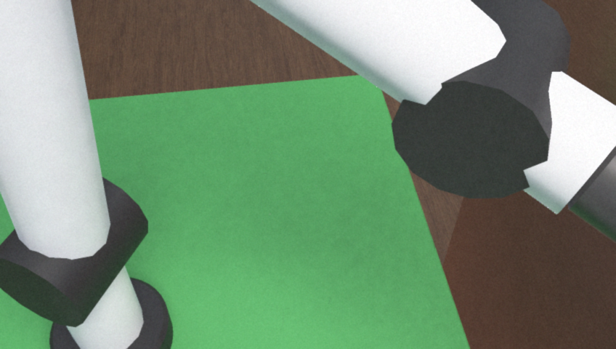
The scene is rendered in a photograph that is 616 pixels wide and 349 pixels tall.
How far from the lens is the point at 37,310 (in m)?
0.467

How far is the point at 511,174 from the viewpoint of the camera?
321mm

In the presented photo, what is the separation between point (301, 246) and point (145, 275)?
163 mm

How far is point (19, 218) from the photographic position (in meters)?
0.391

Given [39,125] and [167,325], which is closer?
[39,125]

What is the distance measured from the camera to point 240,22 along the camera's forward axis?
2294 mm

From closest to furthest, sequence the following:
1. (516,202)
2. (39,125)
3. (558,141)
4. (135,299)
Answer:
(558,141)
(39,125)
(135,299)
(516,202)

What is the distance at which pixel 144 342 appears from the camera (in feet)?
1.803

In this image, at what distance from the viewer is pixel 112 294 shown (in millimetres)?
490

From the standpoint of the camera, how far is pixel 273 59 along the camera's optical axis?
215.3 cm

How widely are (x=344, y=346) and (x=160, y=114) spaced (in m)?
0.388

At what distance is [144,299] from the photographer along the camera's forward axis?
57.7cm

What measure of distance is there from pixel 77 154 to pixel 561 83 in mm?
268

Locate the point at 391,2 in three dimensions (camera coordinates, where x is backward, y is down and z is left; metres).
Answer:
(-0.268, -0.074, -0.036)

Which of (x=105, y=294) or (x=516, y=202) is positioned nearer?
(x=105, y=294)

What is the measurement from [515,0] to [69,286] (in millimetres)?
335

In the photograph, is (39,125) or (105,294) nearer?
(39,125)

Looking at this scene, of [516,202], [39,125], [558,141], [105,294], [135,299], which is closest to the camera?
[558,141]

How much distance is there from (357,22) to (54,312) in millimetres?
325

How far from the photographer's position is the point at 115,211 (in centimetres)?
45.9

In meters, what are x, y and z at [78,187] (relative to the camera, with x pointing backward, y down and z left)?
(-0.378, 0.008, 0.140)

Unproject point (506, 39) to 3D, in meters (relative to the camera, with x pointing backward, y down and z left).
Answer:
(-0.313, -0.068, -0.100)

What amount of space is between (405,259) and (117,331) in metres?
0.295
